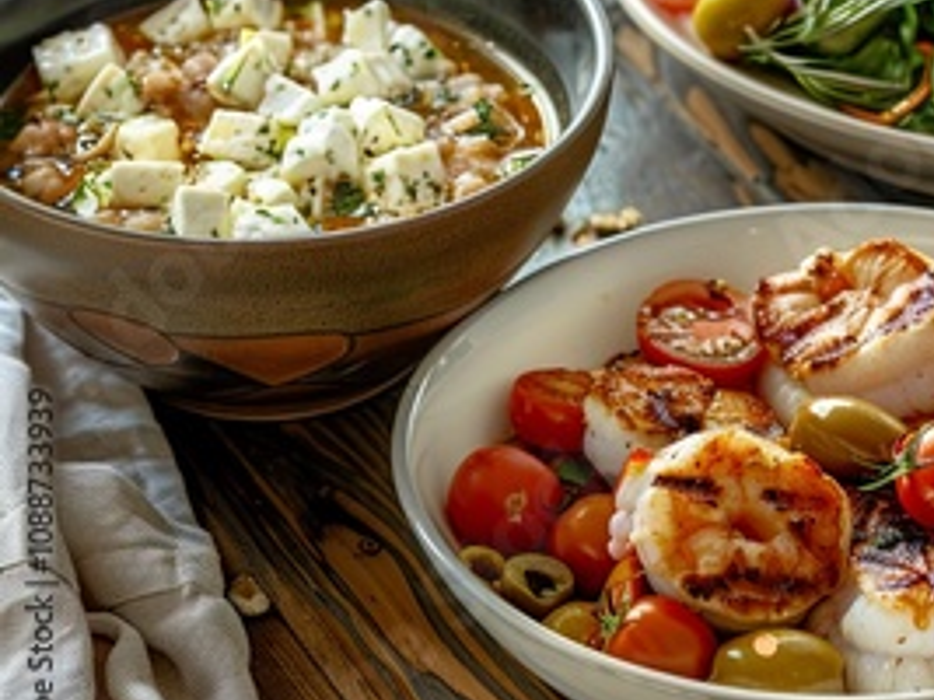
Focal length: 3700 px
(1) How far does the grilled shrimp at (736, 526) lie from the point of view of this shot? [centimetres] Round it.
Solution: 78 centimetres
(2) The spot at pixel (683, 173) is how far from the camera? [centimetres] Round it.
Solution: 94 centimetres
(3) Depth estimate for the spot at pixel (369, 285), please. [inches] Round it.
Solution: 32 inches
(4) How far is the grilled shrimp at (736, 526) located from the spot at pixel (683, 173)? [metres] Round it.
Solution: 0.17 metres
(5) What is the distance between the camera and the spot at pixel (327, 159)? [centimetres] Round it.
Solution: 86 centimetres
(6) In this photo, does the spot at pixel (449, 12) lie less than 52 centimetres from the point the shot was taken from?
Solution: no
